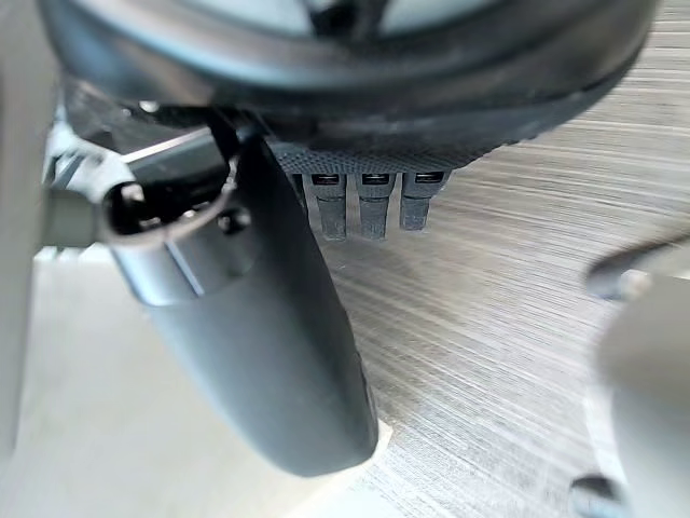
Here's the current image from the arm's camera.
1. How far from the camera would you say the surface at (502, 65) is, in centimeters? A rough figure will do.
Maybe 5 centimeters.
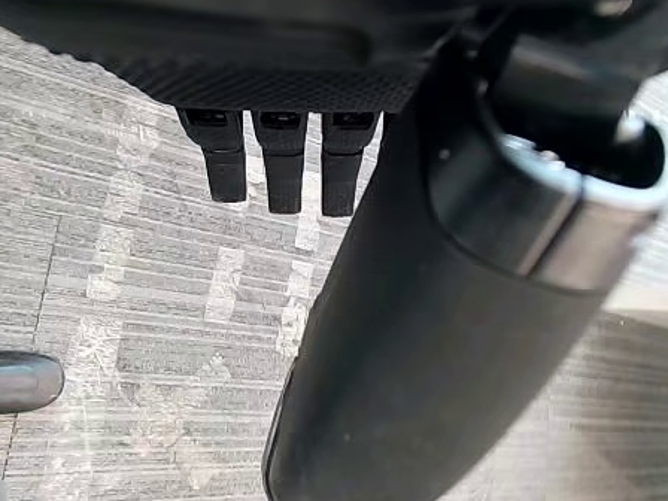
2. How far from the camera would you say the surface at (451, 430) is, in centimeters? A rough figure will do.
Maybe 7 centimeters.
